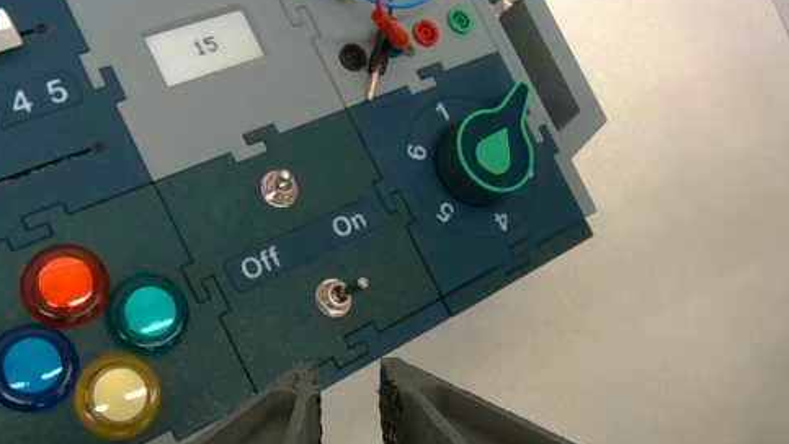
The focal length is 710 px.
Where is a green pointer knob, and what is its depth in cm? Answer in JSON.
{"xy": [485, 159], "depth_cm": 33.0}
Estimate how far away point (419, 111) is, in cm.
34.9
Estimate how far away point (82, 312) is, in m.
0.268
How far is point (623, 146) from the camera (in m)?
0.510
